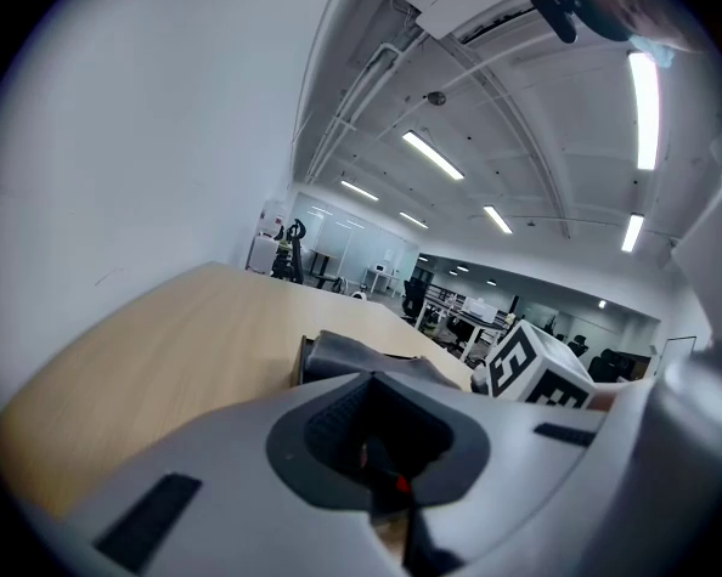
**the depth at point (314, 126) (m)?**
2.582

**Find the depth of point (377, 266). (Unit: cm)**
515.7

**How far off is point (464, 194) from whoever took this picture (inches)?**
155.2

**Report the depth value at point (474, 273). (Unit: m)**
4.750

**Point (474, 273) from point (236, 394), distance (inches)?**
225.6

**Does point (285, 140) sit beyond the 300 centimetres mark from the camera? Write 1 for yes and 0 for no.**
0

